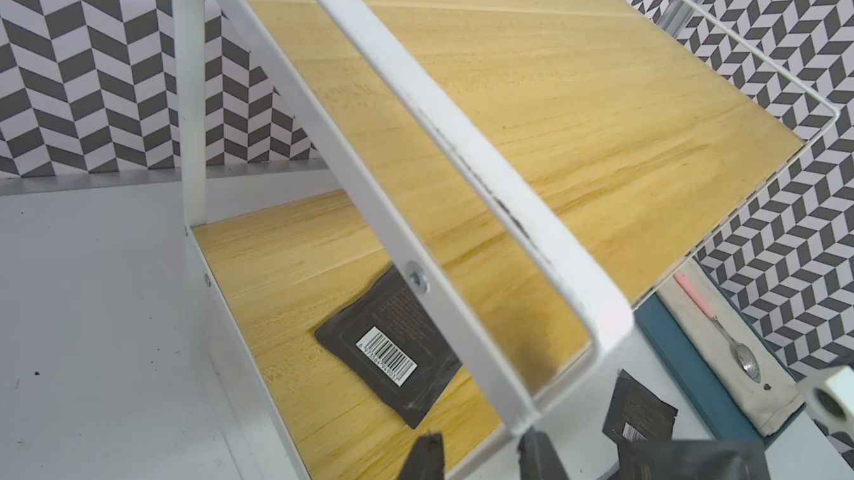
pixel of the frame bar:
364,196
